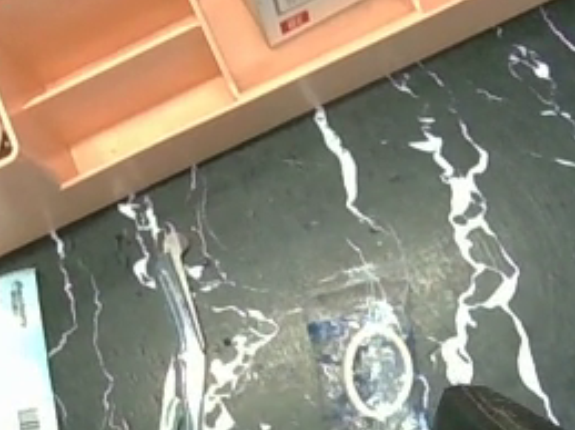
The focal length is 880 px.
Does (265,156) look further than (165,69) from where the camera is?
Yes

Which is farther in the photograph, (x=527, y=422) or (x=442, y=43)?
(x=442, y=43)

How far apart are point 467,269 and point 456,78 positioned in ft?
0.277

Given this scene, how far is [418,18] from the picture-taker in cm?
35.7

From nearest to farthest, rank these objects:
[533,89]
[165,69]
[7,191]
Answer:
1. [7,191]
2. [165,69]
3. [533,89]

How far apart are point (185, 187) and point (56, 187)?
6.4 cm

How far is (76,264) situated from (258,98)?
0.114 m

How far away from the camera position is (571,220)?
0.375 metres

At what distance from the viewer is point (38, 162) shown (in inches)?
13.14

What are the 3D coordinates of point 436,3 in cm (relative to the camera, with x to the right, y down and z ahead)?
(6.4, -9.2, 39.9)

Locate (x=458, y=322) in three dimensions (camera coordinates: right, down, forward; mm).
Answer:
(71, 46, 370)

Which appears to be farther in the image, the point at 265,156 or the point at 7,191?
the point at 265,156

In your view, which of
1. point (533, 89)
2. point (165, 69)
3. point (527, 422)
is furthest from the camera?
point (533, 89)

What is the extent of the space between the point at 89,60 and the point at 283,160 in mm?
98

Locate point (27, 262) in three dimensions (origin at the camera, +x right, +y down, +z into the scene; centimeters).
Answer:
(-12.0, 2.2, 39.6)

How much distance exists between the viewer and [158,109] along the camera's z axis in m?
0.393

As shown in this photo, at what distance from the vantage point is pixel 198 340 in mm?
378

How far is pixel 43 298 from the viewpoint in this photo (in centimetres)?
39.2

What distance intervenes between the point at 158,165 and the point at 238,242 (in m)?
0.049

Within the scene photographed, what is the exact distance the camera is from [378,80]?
0.397 meters

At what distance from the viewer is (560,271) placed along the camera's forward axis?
37.0 centimetres

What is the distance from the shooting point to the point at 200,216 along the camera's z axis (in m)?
0.392

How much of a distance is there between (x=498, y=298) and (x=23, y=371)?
210 mm
